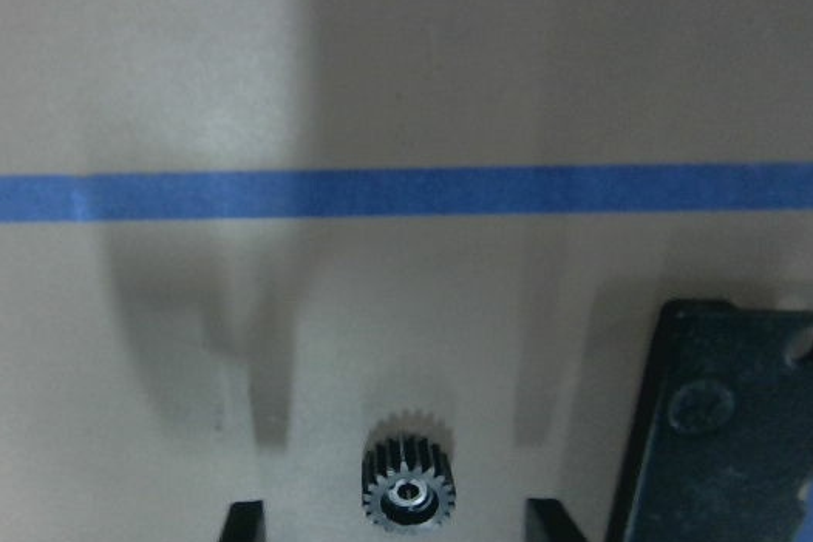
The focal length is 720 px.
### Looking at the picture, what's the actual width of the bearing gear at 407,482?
about 2.1 cm

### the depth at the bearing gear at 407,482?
about 16.7 cm

